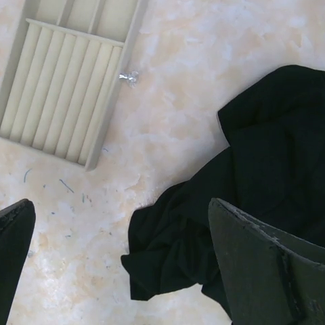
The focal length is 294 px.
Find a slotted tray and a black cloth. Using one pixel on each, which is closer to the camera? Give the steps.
Slotted tray: at (65, 74), depth ≈ 34.1 cm
Black cloth: at (302, 182), depth ≈ 27.2 cm
Depths: 27.2 < 34.1
Answer: black cloth
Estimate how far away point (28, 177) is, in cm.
36.9
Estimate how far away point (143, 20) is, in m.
0.336
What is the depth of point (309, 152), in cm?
26.0
